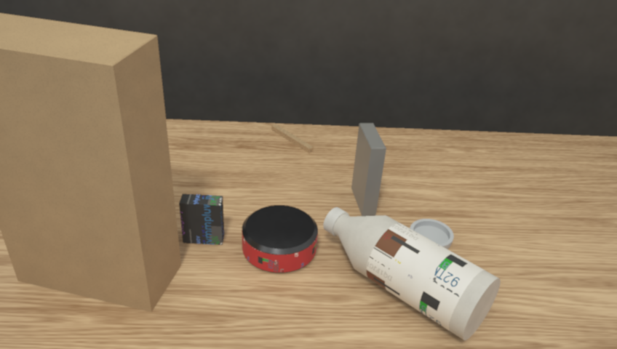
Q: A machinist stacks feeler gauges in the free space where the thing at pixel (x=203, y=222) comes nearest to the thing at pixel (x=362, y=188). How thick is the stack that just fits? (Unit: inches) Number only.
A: 6.8
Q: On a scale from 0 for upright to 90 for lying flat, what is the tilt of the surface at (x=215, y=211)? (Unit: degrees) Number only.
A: 0
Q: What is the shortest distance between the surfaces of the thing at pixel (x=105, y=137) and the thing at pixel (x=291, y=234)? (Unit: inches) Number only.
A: 2.7
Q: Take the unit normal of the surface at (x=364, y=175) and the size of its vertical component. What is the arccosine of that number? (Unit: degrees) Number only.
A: 89
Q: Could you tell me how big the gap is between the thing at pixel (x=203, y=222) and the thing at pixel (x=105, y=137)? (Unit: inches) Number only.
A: 1.4
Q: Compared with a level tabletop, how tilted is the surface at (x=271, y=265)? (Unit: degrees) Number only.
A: 90
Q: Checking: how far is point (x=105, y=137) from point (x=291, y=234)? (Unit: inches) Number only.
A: 9.3
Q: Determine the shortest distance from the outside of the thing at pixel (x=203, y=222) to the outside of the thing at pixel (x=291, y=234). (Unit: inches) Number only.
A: 0.9
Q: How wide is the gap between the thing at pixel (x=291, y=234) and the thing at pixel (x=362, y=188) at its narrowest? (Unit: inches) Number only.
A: 3.1
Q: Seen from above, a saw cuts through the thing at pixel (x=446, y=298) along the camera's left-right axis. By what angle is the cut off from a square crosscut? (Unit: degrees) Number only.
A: 49
